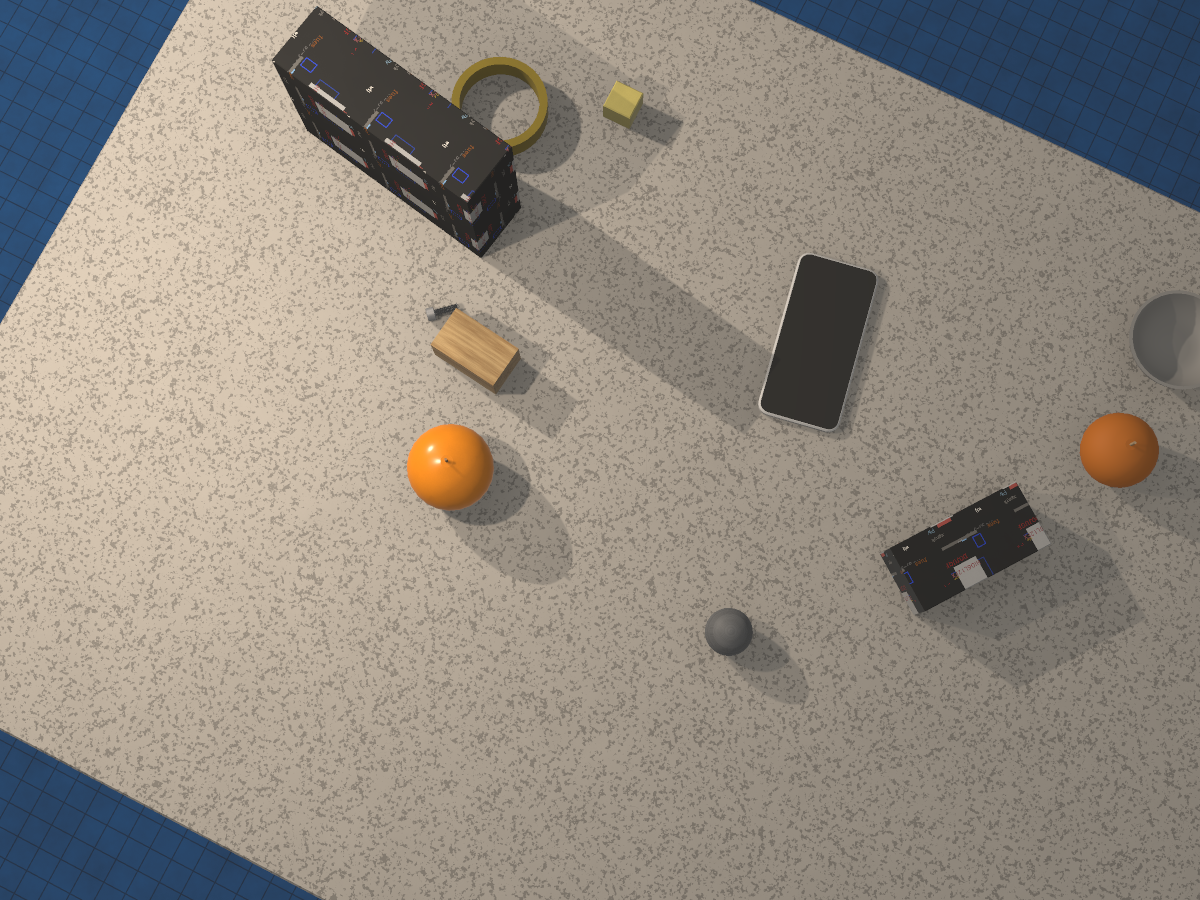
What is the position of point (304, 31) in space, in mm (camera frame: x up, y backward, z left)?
(358, -1307, 253)

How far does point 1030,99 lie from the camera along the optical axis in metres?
2.40

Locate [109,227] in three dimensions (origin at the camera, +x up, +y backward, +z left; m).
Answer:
(0.211, -1.449, 0.465)

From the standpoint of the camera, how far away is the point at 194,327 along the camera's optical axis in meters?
1.43

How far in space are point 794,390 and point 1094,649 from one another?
0.36 m

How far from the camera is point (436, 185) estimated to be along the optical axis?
4.271 ft

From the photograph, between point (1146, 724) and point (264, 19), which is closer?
point (1146, 724)

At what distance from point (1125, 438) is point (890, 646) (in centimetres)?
27.9

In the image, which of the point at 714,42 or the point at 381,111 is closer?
the point at 381,111

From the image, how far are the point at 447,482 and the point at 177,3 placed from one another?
4.632 ft

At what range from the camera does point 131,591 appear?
1.39m

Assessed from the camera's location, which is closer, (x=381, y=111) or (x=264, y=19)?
(x=381, y=111)

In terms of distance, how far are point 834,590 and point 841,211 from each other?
360 mm

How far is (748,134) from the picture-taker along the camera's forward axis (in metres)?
1.47

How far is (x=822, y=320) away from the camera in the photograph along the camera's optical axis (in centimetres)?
142.8

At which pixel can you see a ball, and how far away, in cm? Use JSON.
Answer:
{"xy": [728, 631], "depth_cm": 134.6}

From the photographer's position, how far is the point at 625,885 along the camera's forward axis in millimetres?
1352

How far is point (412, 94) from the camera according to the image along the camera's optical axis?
1.30 metres
